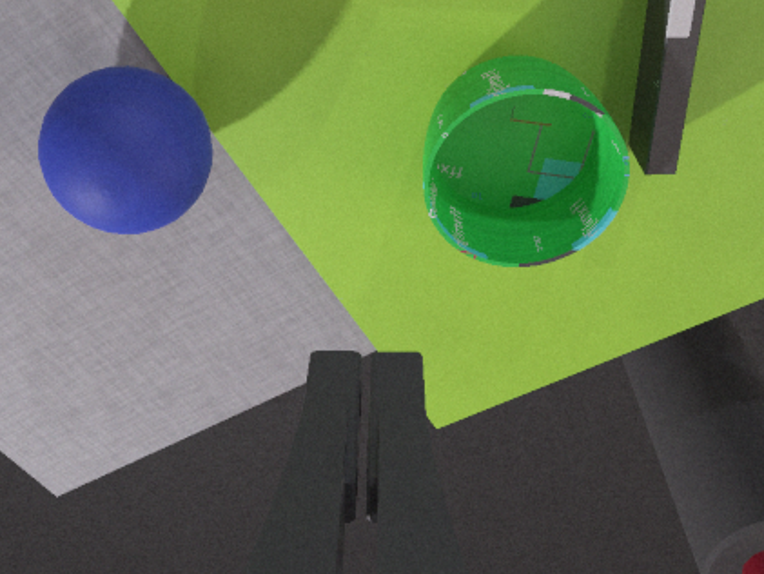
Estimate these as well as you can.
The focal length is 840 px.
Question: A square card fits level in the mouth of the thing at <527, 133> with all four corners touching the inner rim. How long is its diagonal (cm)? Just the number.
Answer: 7.7

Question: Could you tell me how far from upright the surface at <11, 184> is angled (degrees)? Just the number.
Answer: 90

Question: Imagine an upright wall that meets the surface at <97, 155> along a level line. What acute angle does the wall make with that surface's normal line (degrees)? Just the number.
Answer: 24

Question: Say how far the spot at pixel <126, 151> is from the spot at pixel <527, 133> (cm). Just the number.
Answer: 16.7

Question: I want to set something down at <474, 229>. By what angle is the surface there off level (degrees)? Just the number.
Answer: 86

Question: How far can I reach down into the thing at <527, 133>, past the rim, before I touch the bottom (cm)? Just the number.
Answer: 3.9

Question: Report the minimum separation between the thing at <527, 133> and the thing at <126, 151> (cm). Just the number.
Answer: 8.5

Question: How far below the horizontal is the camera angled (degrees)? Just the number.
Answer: 53

